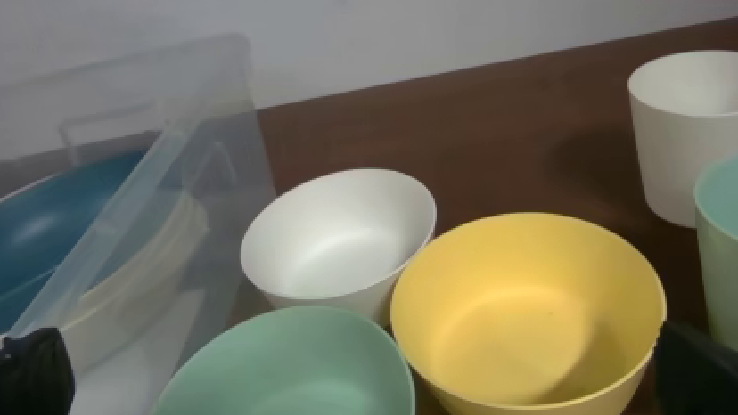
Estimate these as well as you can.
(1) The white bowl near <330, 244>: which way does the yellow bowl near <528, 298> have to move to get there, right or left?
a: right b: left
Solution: b
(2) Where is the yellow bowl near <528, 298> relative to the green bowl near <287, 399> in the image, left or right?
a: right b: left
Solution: a
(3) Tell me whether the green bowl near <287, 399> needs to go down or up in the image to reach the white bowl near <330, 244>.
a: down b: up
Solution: b
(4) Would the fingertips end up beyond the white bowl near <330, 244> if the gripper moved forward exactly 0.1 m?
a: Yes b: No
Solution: b
